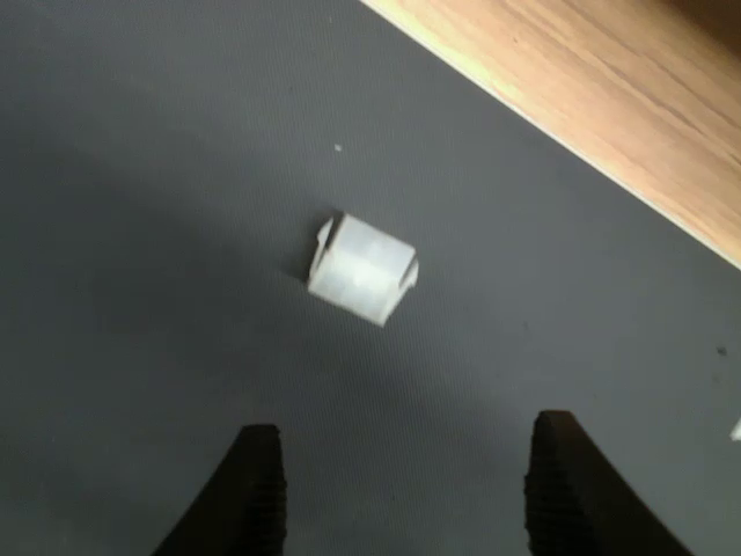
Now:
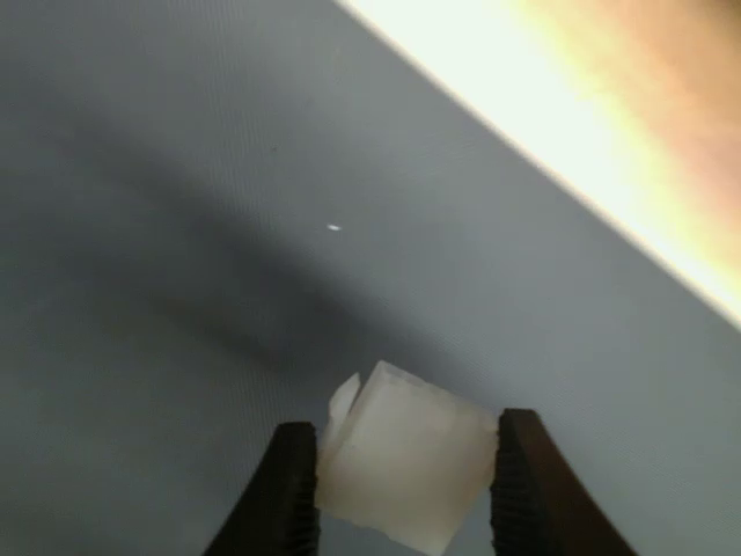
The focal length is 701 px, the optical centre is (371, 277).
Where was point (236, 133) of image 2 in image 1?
[271, 90]
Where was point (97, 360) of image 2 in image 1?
[171, 275]
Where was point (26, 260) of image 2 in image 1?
[116, 196]
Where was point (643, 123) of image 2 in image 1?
[583, 68]
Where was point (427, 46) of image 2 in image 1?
[412, 17]
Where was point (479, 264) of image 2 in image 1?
[463, 187]
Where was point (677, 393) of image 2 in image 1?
[631, 288]
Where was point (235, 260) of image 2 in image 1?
[273, 190]
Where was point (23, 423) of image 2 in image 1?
[115, 328]
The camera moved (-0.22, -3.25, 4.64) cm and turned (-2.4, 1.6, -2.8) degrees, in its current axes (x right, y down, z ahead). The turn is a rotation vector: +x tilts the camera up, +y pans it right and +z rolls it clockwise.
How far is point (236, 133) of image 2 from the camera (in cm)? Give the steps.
Match in image 1: (271, 90)
Lens distortion: small
Corrected for the turn = (271, 90) rotated by (2.4, -1.6, 2.8) degrees = (260, 52)
Parallax in y = 52 − 133 = -81 px
Pixels from centre = 52 − 277 = -225 px
Depth = (focal length × move down − pixels from centre × move ahead) / parallax = (701 × (-3.25) − (-225) × 4.64) / (-81) = (-2278.25 − (-1044)) / (-81) = -1234.25 / (-81) = 15.2 cm
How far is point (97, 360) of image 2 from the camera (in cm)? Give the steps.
Match in image 1: (171, 275)
Lens distortion: small
Corrected for the turn = (171, 275) rotated by (2.4, -1.6, 2.8) degrees = (150, 235)
Parallax in y = 235 − 360 = -125 px
Pixels from centre = 235 − 277 = -42 px
Depth = (focal length × move down − pixels from centre × move ahead) / parallax = (701 × (-3.25) − (-42) × 4.64) / (-125) = (-2278.25 − (-194.88)) / (-125) = -2083.37 / (-125) = 16.7 cm
